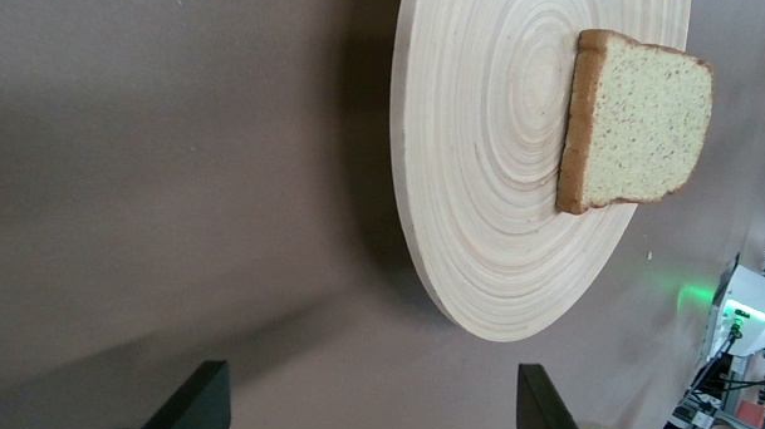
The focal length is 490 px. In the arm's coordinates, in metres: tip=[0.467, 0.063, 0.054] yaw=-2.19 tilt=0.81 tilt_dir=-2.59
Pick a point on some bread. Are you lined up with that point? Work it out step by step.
Bread: pixel (641, 105)
Spot straight below the gripper: (289, 307)
Error right in the picture ≈ 0.251 m
Error up in the picture ≈ 0.051 m
Picture right, in the arm's axes = (cos(yaw), sin(yaw)) = (cos(-2.19), sin(-2.19)) = (-0.580, -0.814)
Picture up, in the arm's axes = (-sin(yaw), cos(yaw)) = (0.814, -0.580)
Move = error right × picture right + error up × picture up = 0.251 × (-0.580, -0.814) + 0.051 × (0.814, -0.580) = (-0.104, -0.234) m
New position = tip + move = (0.467, 0.063) + (-0.104, -0.234) = (0.363, -0.171) m
Length of the move = √((-0.104)² + (-0.234)²) = 0.256 m
Lined up (within 0.02 m)? 0.256 ≥ 0.02, so no
